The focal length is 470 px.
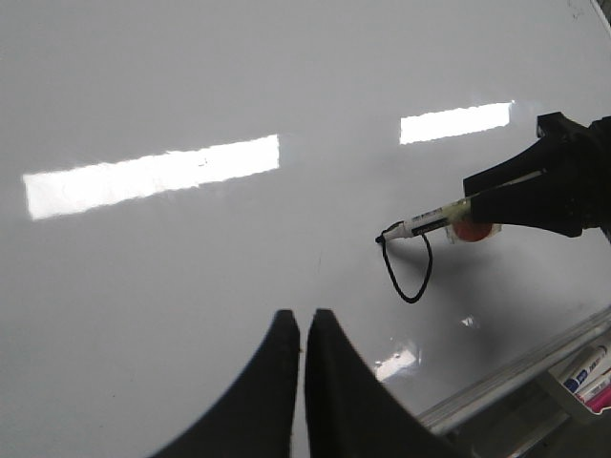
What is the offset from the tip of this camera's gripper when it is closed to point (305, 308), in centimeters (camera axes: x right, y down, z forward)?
(0.0, 3.3, 19.7)

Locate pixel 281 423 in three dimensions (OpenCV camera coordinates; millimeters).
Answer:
(-4, 31, 68)

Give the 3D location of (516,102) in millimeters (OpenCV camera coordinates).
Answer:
(235, -120, 531)

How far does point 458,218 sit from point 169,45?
0.24m

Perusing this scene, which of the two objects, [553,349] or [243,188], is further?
[553,349]

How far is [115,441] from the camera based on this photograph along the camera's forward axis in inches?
9.23

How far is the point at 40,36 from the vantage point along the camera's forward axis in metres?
0.28

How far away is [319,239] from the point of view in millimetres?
338

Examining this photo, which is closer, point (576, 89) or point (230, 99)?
point (230, 99)

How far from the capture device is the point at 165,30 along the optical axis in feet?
1.07

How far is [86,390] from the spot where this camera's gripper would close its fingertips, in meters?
0.17

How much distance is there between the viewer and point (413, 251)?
38.4cm

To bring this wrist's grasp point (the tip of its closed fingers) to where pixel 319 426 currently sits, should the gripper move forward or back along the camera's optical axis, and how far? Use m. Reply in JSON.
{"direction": "back", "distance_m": 0.034}

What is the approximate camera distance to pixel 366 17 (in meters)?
0.44

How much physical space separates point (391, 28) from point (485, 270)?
0.24 metres

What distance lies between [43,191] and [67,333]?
78 mm

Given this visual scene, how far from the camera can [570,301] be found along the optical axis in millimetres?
473

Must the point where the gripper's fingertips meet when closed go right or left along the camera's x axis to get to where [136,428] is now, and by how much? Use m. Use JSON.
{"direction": "left", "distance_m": 0.086}

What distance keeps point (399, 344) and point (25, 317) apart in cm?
23.7

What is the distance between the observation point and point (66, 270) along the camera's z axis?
0.25 m

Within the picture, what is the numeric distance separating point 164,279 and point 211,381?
0.06m

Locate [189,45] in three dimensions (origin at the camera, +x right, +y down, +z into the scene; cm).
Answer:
(-8.2, -11.6, 33.4)

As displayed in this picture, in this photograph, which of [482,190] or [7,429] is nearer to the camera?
[7,429]

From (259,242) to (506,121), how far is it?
1.113 feet

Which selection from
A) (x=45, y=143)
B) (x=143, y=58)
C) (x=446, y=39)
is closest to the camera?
(x=45, y=143)

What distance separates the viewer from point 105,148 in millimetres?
279

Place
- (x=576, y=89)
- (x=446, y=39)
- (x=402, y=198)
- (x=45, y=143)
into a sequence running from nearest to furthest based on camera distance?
(x=45, y=143), (x=402, y=198), (x=446, y=39), (x=576, y=89)
